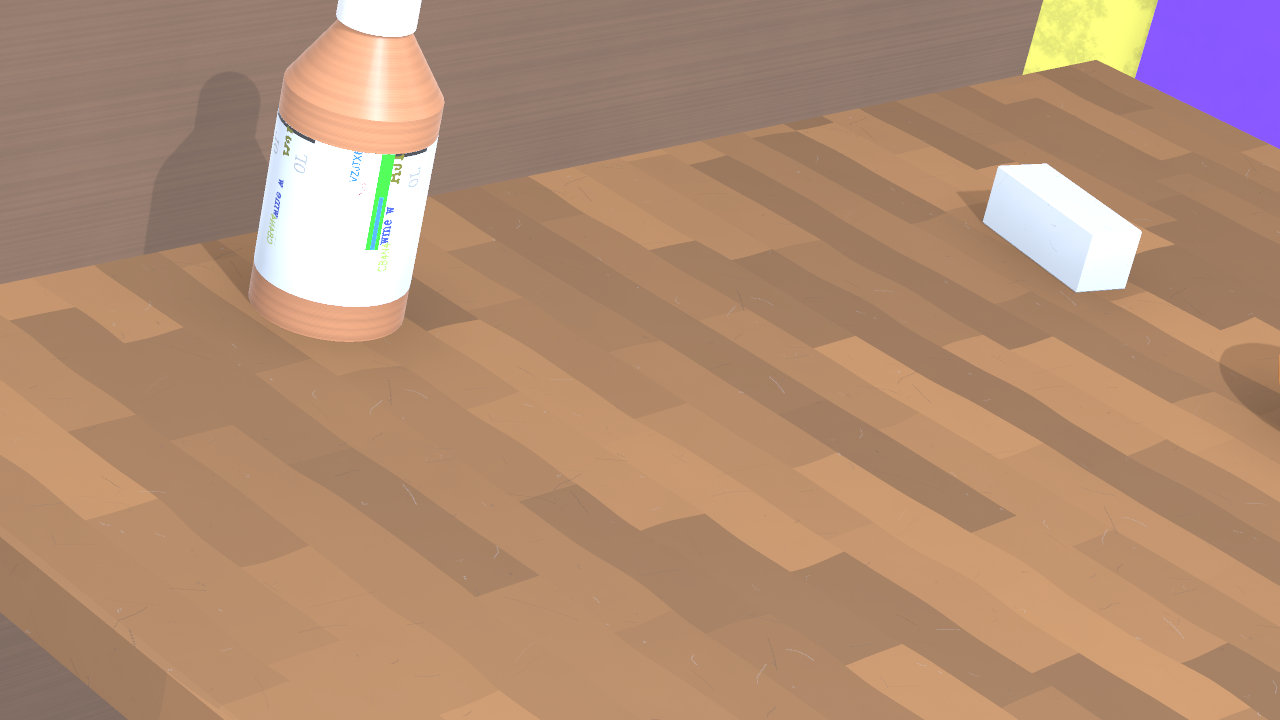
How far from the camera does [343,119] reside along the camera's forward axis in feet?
3.580

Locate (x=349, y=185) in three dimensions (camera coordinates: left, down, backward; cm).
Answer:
(10.7, -6.4, -110.2)

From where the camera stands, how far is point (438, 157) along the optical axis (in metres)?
1.341

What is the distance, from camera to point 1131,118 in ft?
5.049

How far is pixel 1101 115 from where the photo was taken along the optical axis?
1534 mm

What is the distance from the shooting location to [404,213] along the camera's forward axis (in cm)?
111.9

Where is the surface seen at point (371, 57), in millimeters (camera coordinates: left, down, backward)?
(98, -110, -1094)

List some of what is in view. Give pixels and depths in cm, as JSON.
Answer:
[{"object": "bottle", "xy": [348, 177], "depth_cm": 110.1}]

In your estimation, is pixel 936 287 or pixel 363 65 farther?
pixel 936 287

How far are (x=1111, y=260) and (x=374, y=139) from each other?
0.381m

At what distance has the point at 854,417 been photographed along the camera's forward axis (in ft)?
3.818

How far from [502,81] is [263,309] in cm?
25.1

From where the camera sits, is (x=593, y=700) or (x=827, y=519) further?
(x=827, y=519)

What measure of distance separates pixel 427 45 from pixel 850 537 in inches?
13.61

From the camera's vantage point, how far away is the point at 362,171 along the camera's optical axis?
3.609ft

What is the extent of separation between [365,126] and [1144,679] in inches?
13.45

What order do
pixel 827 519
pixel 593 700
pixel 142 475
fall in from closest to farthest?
pixel 593 700 < pixel 142 475 < pixel 827 519

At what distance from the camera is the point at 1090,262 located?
1314 millimetres
